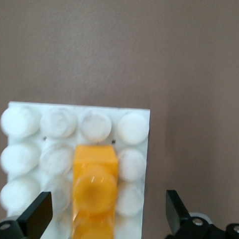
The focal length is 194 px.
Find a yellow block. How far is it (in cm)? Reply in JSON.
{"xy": [93, 189], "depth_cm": 11.8}
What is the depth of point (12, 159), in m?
0.156
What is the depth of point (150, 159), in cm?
18.5
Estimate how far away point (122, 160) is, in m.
0.158
